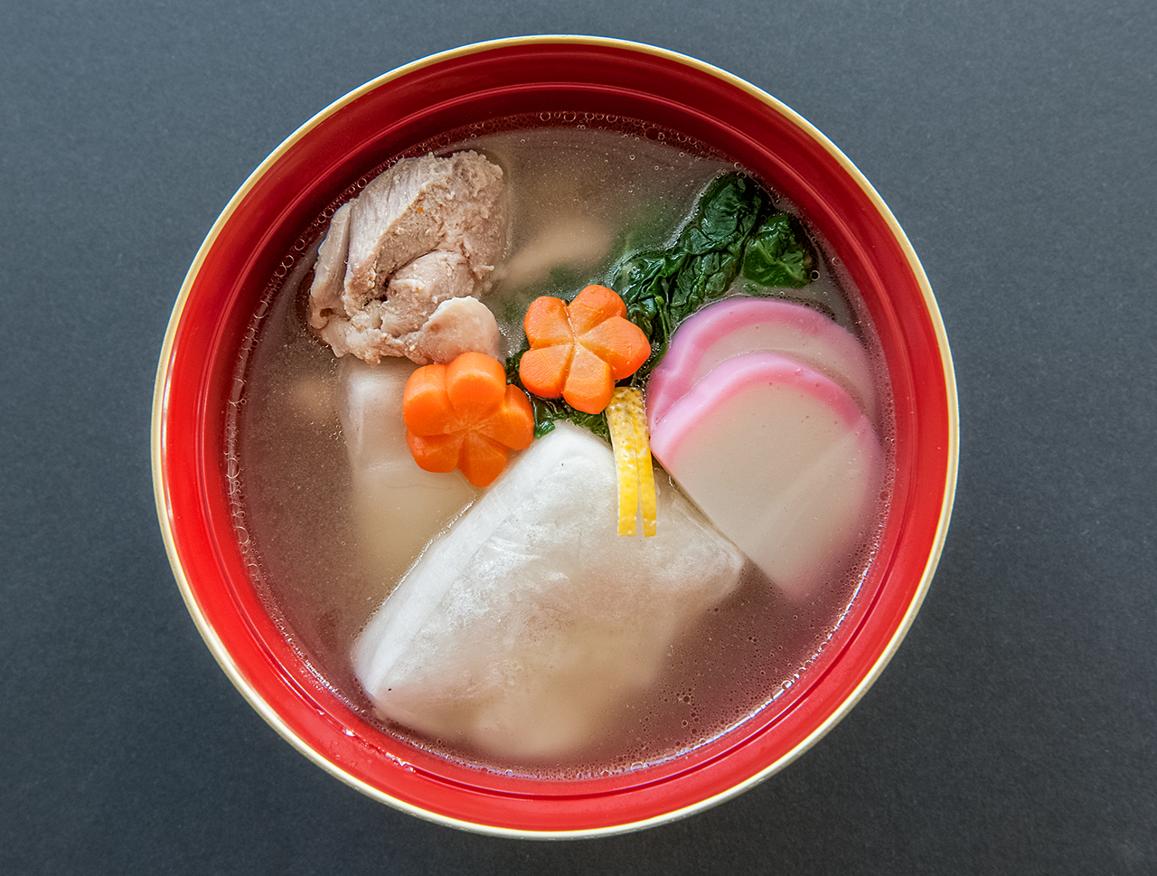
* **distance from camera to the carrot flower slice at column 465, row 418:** 15 cm
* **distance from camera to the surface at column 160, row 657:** 17 cm
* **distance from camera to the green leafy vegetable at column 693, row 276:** 16 cm
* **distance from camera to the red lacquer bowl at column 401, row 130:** 15 cm
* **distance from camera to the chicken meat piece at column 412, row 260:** 15 cm
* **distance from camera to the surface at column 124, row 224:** 17 cm
